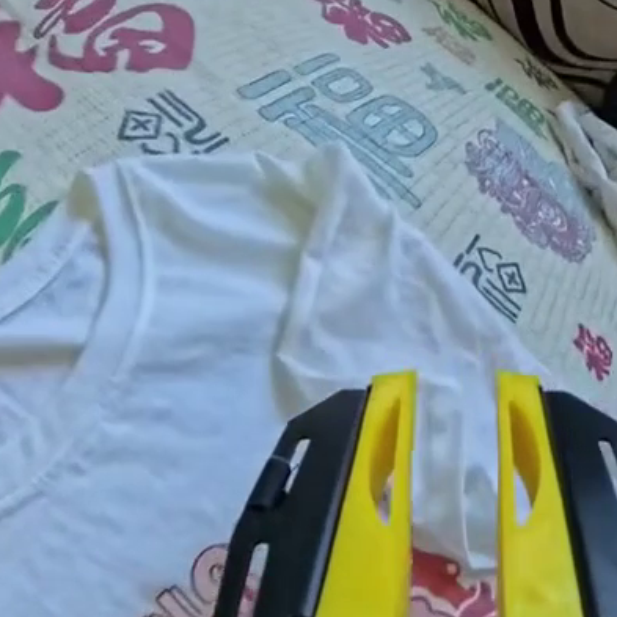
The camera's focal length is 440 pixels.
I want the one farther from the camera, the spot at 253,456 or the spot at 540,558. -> the spot at 253,456
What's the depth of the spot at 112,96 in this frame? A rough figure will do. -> 0.29 m
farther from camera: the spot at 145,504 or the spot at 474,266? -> the spot at 474,266
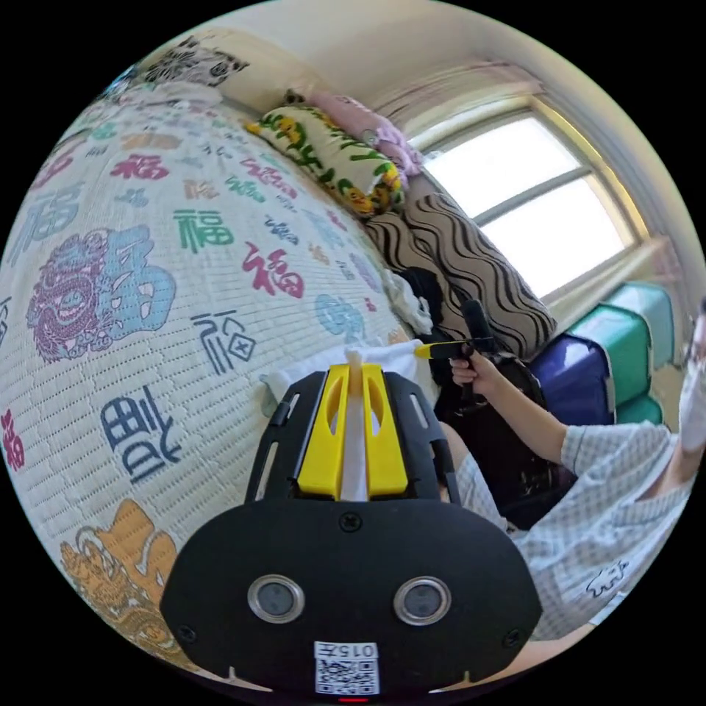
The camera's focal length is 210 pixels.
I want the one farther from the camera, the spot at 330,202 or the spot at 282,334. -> the spot at 330,202
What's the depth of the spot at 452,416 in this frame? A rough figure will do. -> 0.78 m
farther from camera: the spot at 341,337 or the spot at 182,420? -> the spot at 341,337
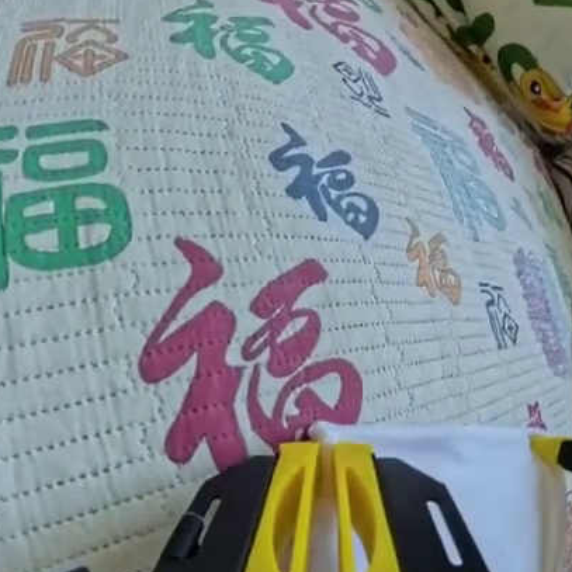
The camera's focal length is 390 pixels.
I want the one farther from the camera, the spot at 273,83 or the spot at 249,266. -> the spot at 273,83
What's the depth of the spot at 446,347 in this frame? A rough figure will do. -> 0.27 m
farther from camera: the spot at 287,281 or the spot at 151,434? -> the spot at 287,281
